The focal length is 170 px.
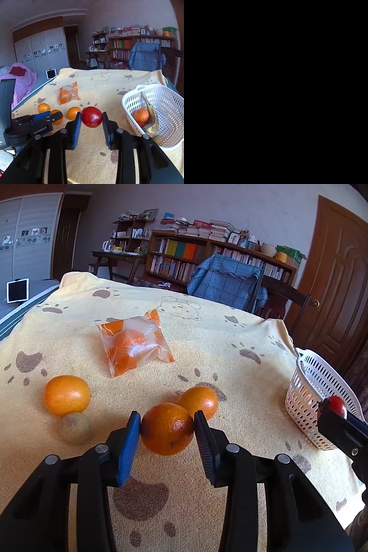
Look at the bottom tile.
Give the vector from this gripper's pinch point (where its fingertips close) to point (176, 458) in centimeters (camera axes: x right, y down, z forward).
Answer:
(0.7, 4.2, 0.9)

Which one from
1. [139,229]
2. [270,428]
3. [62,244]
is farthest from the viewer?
[62,244]

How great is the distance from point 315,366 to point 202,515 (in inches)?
12.63

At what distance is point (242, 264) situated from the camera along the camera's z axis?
111.3cm

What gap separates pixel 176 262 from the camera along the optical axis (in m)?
1.684

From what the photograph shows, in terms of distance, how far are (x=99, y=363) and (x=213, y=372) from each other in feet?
0.506

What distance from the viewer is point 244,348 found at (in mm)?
329

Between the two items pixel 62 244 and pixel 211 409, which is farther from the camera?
pixel 62 244

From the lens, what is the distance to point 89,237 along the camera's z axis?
2.876 meters

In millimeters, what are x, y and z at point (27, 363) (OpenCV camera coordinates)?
(-193, -7, 152)

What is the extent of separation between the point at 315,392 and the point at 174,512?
0.631ft

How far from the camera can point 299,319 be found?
1.000m

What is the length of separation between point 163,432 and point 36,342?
0.727 ft

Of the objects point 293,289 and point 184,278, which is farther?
point 184,278

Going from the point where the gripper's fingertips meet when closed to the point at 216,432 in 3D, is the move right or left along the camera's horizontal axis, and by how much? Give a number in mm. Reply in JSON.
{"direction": "right", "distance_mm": 32}

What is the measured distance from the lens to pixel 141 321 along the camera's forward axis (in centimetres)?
19.9

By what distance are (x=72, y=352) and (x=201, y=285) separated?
53.63 inches

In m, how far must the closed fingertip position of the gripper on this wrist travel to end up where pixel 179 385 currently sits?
0.082

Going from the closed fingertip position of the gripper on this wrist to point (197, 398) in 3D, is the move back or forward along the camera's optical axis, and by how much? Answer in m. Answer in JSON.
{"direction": "forward", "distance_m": 0.028}

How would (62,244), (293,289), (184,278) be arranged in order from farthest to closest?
(62,244), (184,278), (293,289)

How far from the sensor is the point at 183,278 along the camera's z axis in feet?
5.579

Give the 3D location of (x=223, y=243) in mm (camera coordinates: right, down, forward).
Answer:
(377, -1109, 1247)

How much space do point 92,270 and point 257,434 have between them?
3468 millimetres

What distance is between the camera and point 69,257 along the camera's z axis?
344.9cm

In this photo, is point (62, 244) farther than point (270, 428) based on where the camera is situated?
Yes

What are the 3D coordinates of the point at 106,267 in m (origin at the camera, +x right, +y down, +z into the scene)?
(-1.329, -1.803, 2.482)

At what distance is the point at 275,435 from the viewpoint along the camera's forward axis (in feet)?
0.620
